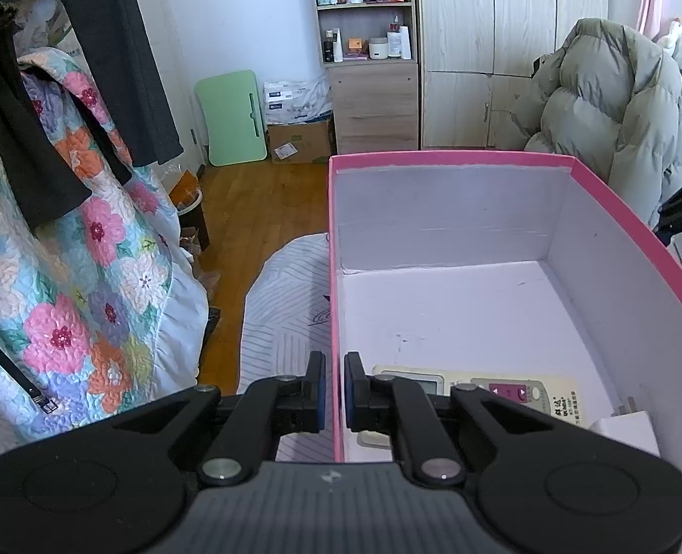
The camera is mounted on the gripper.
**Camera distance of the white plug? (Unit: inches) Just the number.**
6.4

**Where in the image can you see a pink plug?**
Not in frame

